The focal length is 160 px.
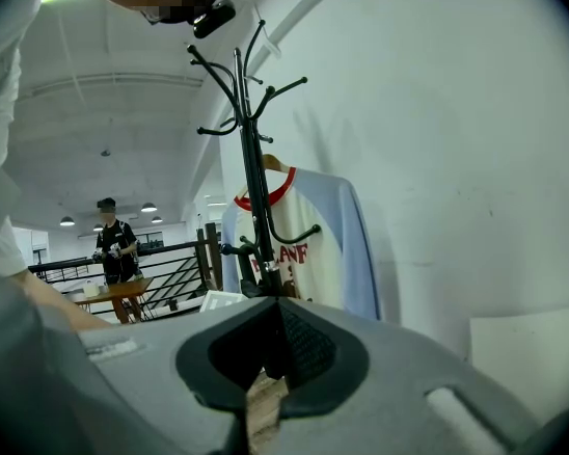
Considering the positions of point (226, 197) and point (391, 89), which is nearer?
point (391, 89)

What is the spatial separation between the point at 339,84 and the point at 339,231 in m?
0.549

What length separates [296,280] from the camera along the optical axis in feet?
1.388

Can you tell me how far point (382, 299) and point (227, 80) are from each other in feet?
6.486

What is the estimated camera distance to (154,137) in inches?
103.04

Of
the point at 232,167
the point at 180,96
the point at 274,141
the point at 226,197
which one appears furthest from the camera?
the point at 180,96

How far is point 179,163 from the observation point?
388.0 centimetres

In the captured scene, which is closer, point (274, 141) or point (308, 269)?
point (308, 269)

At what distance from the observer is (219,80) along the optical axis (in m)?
0.294

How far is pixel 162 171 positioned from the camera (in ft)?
12.836

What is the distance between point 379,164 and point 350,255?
0.969ft

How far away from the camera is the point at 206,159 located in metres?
2.028

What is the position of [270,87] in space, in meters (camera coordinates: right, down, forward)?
(-0.029, -0.311, 0.274)

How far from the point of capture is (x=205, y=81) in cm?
164.1

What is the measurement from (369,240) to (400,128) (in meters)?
0.338

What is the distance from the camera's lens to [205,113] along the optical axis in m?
1.694

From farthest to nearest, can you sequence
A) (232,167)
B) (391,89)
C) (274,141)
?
1. (232,167)
2. (274,141)
3. (391,89)

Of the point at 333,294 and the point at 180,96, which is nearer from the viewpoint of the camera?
the point at 333,294

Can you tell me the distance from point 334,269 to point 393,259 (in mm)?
204

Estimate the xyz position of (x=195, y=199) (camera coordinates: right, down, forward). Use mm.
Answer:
(-2533, -767, 4044)

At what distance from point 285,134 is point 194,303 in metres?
2.576

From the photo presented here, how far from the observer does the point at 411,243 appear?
37.7 centimetres

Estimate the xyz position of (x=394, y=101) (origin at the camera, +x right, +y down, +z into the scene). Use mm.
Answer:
(331, -367, 330)
